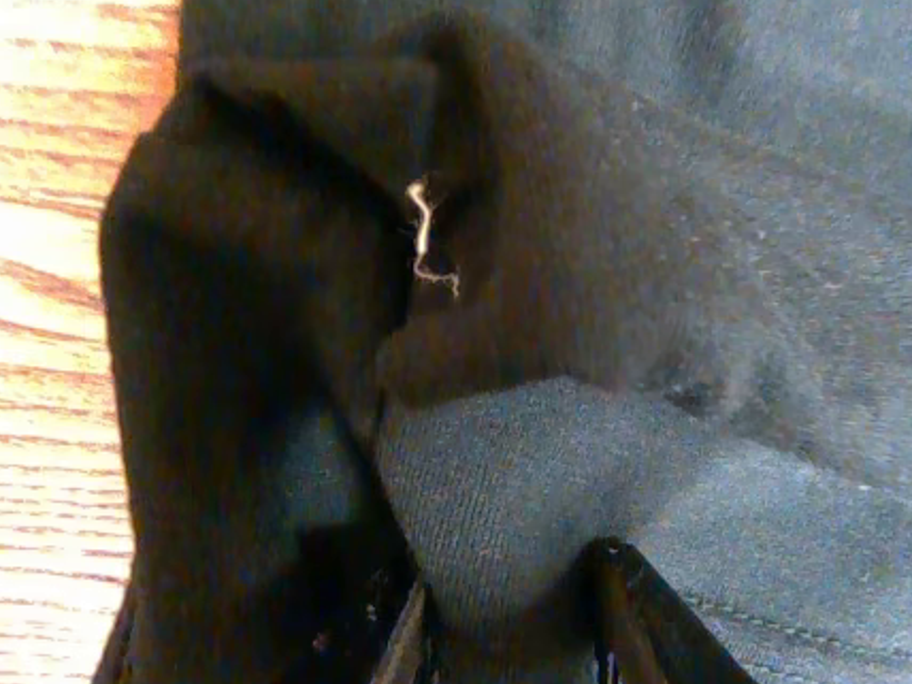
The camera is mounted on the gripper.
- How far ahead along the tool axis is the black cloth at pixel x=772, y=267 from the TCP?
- 2.9 centimetres.
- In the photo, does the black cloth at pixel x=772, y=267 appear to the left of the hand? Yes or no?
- No.
